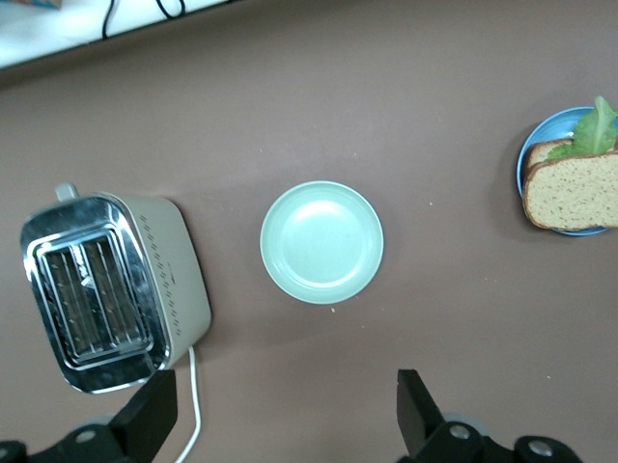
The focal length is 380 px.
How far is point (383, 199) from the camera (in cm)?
61.9
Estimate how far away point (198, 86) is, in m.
0.623
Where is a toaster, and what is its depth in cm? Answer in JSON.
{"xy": [110, 260], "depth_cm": 49.0}
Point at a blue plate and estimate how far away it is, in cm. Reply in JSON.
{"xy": [558, 125], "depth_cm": 58.9}
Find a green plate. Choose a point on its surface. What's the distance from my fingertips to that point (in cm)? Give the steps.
Where the fingertips would meet: pixel (288, 376), depth ≈ 16.4 cm
Green plate: pixel (321, 238), depth ≈ 62.2 cm
Forward = object depth - fingertip depth = 62.2 - 16.4 = 45.8 cm
Right of the fingertips ≈ 2.5 cm
Down from the fingertips ≈ -5.7 cm
Distance = √(forward² + right² + down²) = √(45.8² + 2.5² + (-5.7)²) = 46.2 cm
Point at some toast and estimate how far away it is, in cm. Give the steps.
Location: (570, 192)
Opposite edges: (570, 157), (570, 230)
Apparent span = 230 - 157 = 73 px
Real span ≈ 10.8 cm
Depth = focal length · real span / apparent span = 380 · 10.8 / 73 = 56.2 cm
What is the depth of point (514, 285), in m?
0.617
